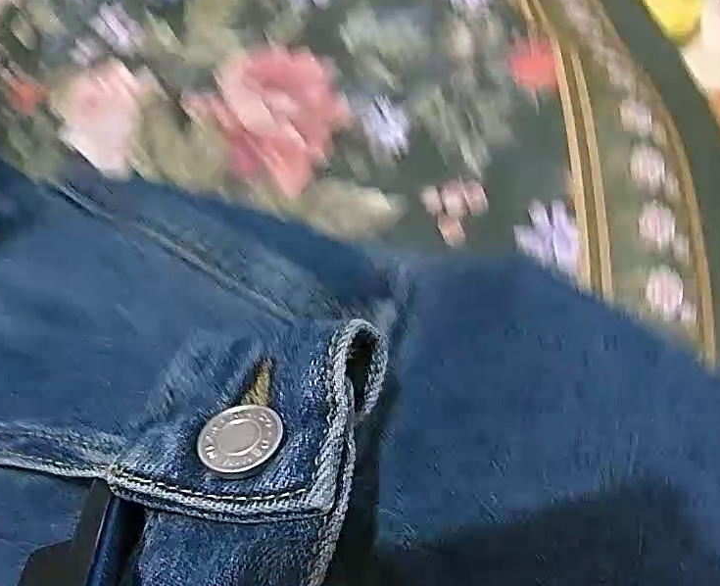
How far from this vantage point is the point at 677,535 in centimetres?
9.9

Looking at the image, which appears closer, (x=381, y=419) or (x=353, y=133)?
(x=381, y=419)

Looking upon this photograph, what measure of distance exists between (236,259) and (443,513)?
8.9 centimetres

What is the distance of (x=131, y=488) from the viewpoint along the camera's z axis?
96mm

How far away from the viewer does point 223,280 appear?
0.16 meters

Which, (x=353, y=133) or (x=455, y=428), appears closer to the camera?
(x=455, y=428)

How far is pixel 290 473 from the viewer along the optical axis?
102 mm

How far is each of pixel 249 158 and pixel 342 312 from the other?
0.07 metres

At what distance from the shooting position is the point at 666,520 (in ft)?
0.33

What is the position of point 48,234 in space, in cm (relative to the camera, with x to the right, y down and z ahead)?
(-9.9, -2.0, 17.3)

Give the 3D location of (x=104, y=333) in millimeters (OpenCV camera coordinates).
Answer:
(-70, 11, 156)

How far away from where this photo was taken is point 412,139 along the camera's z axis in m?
0.18

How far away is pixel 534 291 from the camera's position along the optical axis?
12.8 centimetres

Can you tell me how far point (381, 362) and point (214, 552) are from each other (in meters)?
0.06

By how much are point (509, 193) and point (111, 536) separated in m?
0.14

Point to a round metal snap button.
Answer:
(238, 442)

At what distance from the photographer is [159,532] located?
0.10 metres

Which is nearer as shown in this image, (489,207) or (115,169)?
(489,207)

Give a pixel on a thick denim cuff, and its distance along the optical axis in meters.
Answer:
(241, 491), 0.098 meters
